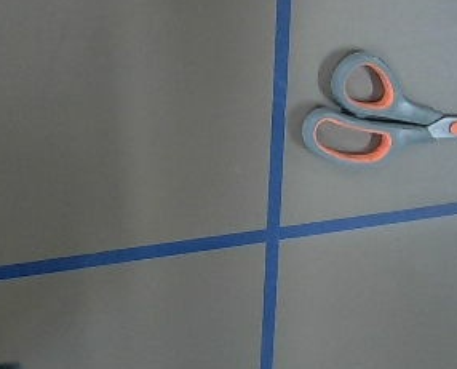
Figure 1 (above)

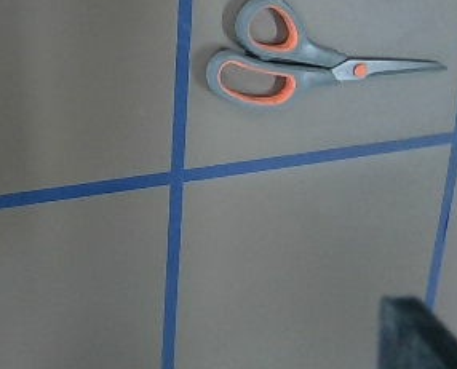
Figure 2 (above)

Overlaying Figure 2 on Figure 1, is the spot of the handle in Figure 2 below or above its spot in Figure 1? above
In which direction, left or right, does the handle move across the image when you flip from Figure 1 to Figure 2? left
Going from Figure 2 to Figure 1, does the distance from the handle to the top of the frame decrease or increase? increase
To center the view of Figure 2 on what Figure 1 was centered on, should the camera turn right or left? left
